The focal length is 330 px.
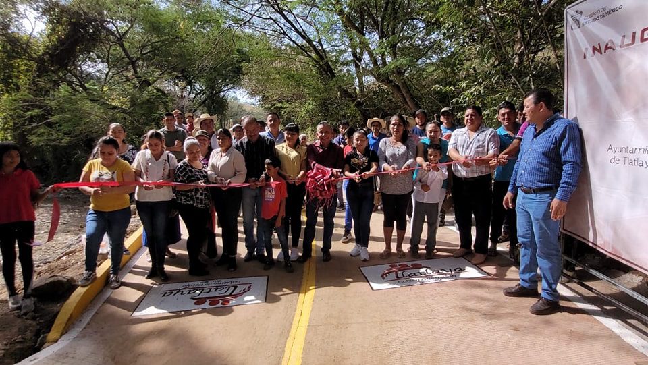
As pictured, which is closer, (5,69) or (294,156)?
(294,156)

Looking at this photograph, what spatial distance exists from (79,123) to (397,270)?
43.1 ft

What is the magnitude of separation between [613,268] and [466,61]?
5.47 metres

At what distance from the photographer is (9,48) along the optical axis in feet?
41.2

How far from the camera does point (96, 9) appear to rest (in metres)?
14.0

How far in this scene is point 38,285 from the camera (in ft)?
13.2

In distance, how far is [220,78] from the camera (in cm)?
2628

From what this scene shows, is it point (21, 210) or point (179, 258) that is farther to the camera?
point (179, 258)

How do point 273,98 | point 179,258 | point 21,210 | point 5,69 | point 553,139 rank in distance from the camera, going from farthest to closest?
point 273,98, point 5,69, point 179,258, point 21,210, point 553,139

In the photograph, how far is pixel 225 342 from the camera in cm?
306

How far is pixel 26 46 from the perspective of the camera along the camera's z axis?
42.1 ft

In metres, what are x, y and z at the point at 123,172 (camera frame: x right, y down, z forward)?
(-2.41, -0.12, 4.03)

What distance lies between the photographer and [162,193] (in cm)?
418

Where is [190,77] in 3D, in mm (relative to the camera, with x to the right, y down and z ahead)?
(-8739, -6903, 21891)

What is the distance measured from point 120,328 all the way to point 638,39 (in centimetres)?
522

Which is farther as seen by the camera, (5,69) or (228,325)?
(5,69)

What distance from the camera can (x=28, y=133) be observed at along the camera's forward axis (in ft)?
42.0

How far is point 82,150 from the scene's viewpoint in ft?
45.1

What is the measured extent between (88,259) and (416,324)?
3.80 m

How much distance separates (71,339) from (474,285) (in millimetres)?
4238

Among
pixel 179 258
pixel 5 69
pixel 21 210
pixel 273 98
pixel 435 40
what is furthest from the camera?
pixel 273 98

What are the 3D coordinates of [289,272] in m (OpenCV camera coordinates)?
(-0.46, 1.22, 4.50)

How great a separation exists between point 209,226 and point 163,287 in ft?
3.26
